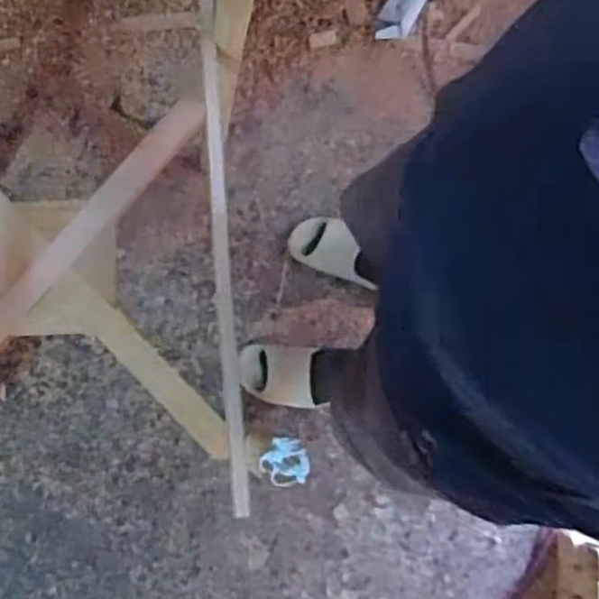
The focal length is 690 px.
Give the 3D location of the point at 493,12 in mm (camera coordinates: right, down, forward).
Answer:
(400, -622, 1486)

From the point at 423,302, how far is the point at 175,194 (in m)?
0.923

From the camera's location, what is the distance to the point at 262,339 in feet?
4.252

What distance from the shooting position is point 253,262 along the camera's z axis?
4.399ft

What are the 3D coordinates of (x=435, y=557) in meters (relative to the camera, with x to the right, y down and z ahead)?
(0.223, 0.444, 1.326)

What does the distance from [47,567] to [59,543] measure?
0.142 ft

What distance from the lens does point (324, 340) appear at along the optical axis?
1.313m

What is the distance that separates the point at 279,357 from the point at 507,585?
1.811 feet

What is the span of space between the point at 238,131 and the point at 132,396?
56.7 centimetres

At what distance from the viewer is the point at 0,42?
128.0cm

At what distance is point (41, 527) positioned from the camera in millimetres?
1211

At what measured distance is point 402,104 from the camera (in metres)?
1.456

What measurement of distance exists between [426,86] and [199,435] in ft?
2.929

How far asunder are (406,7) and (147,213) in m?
0.691

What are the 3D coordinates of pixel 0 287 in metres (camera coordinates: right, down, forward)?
(-0.439, -0.021, 0.945)

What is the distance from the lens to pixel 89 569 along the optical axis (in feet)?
3.995

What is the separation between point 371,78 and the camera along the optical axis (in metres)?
1.438

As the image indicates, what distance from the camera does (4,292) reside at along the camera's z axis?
3.103 ft
